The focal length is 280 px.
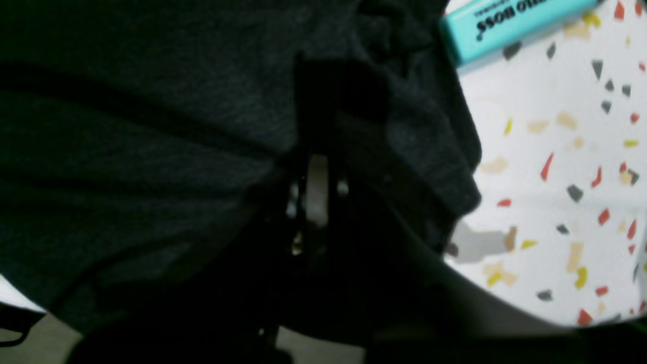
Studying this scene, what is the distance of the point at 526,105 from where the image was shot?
132 mm

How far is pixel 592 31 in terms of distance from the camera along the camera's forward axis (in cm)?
13.2

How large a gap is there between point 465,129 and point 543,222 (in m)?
0.07

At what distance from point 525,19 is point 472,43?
0.03 meters

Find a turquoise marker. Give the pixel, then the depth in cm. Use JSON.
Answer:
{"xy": [506, 25], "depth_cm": 11.7}

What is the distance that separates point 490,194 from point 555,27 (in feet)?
0.27

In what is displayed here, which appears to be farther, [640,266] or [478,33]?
[640,266]

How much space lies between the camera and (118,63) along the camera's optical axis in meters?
0.09

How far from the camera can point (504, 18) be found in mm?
117

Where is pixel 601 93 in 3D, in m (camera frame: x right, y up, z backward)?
(0.142, 0.045, -0.140)

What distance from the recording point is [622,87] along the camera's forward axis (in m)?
0.14

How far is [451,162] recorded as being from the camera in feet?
0.38

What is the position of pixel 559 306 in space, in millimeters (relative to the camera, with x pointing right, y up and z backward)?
(138, -73, -160)

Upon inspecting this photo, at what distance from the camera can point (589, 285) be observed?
16.4cm

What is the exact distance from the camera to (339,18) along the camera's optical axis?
10.2cm

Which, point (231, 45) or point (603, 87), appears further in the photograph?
point (603, 87)

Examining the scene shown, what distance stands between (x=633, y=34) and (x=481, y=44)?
9.4cm

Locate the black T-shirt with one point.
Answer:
(152, 126)
